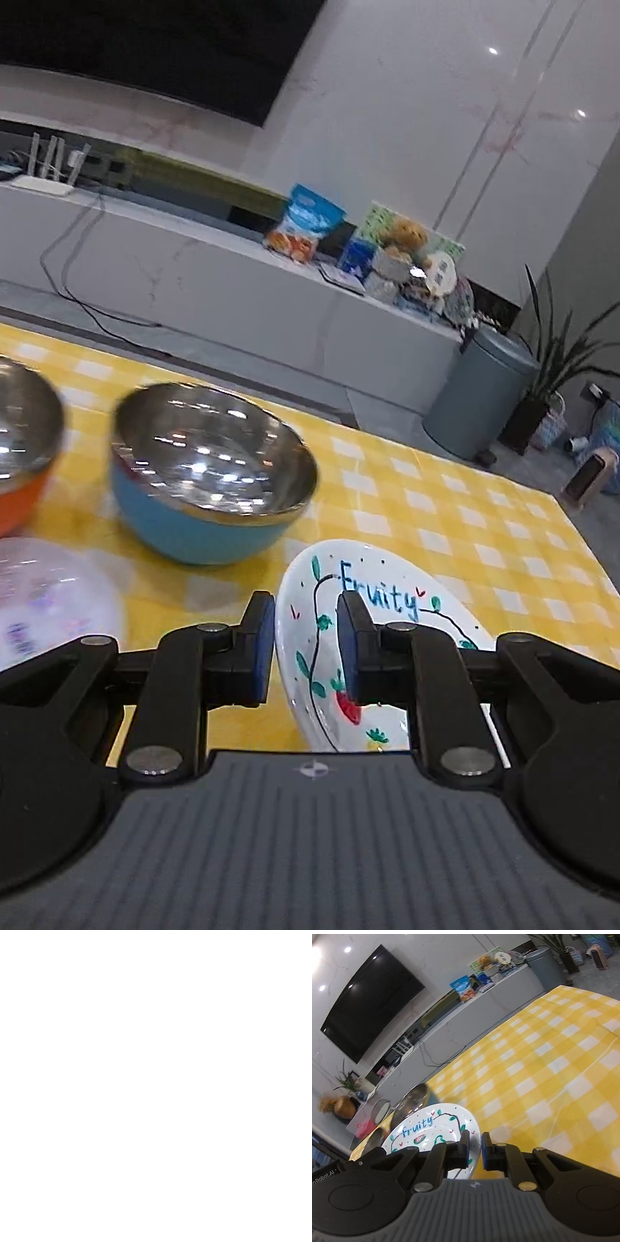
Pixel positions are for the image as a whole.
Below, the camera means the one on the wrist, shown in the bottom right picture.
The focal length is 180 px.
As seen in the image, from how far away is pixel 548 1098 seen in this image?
0.21 metres

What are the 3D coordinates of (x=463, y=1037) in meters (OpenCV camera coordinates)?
(-0.023, -0.460, 1.567)

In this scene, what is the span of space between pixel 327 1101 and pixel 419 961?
2.15 meters

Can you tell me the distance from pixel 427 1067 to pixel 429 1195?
67.56 inches

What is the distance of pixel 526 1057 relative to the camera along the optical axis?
0.30m

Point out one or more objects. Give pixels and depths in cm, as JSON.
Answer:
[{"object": "yellow checked tablecloth", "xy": [561, 1088], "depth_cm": 20.8}]

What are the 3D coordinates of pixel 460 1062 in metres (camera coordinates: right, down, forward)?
(-0.014, -0.067, 0.466)

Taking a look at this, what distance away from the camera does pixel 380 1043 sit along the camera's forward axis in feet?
5.75

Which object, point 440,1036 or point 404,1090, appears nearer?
point 440,1036

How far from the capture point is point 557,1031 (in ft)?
0.93

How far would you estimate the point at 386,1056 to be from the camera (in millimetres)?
1859

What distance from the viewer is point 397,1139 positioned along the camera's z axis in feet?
0.63

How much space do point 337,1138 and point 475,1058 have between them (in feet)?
8.95

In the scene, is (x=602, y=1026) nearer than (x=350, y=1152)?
Yes

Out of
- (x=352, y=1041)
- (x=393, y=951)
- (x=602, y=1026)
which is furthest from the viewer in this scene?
(x=352, y=1041)

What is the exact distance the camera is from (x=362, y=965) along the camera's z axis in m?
1.17

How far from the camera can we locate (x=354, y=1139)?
7.481ft

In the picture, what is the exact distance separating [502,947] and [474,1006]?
0.71 m
